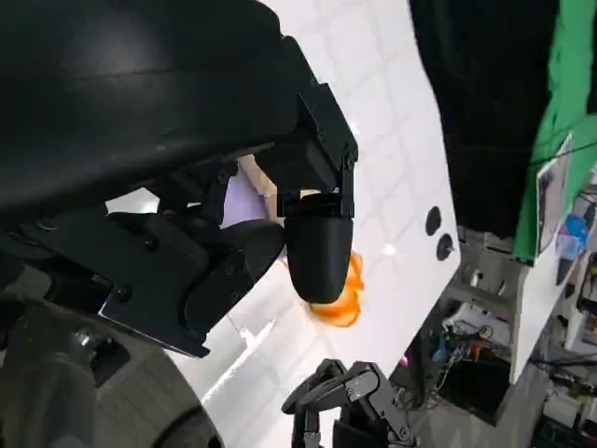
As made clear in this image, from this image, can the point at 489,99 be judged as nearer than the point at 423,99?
No

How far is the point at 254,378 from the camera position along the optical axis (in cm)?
42.6

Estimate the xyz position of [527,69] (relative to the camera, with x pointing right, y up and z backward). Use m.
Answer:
(0.436, 0.305, -0.708)

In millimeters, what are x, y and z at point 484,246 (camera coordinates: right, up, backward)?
(500, -59, -1009)

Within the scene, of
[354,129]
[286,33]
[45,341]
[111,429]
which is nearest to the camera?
[286,33]

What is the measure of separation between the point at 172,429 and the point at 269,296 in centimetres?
96.8

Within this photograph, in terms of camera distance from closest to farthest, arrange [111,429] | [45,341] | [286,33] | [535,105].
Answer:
1. [286,33]
2. [45,341]
3. [535,105]
4. [111,429]

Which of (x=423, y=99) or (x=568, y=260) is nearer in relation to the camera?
(x=423, y=99)

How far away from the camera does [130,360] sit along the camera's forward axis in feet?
3.267

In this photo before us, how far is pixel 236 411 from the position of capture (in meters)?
0.416

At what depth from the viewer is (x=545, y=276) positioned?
3.537 feet

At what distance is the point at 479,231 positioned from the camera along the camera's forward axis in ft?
3.248

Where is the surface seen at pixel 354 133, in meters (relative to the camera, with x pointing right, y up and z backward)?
(0.064, 0.116, -0.466)

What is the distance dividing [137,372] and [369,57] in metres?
0.999

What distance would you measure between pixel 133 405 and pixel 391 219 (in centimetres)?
92.2

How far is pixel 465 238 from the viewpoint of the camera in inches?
38.95

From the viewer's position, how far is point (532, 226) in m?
0.889

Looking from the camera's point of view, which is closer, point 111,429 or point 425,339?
point 111,429

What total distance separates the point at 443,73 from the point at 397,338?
0.574 meters

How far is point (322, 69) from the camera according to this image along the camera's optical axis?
0.406m

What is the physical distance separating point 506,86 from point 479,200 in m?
0.295

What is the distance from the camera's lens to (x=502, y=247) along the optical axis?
0.988m

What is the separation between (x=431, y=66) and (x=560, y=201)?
503 millimetres
